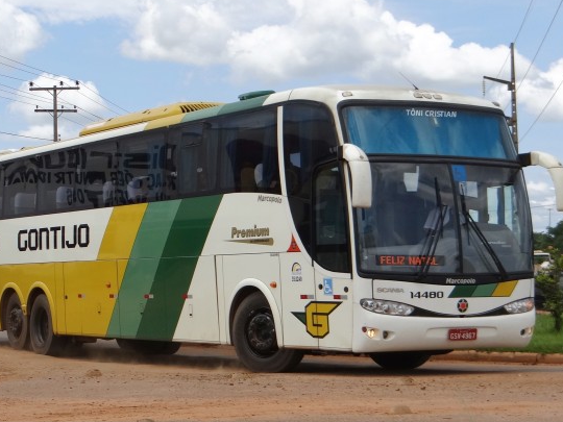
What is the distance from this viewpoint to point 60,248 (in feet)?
71.9

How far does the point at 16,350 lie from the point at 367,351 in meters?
10.9

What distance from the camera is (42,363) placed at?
20.7 metres

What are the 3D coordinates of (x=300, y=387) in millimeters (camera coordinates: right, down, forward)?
(213, 1951, 13934)

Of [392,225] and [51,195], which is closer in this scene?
[392,225]

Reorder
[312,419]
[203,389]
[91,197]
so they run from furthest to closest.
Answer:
[91,197]
[203,389]
[312,419]

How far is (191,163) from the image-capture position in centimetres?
1834

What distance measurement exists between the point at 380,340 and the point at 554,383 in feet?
6.83

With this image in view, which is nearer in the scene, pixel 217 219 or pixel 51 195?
pixel 217 219

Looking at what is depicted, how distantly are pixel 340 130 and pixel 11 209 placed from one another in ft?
34.2

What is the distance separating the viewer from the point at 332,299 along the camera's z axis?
15340mm

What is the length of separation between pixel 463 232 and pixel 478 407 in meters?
4.24

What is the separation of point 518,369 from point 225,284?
4.41 metres

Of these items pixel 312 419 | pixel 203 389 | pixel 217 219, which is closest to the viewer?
pixel 312 419

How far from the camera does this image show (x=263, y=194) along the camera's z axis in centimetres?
1658

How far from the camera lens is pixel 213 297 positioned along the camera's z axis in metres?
17.8

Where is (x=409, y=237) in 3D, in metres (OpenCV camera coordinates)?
(1.54, 0.31, 15.14)

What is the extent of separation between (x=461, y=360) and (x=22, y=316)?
27.5 feet

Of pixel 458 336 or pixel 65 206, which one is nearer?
pixel 458 336

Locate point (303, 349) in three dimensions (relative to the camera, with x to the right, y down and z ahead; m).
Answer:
(0.28, 1.76, 15.96)

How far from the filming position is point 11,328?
24023mm

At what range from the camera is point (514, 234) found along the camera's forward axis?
15.8m

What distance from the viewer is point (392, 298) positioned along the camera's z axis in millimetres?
14972
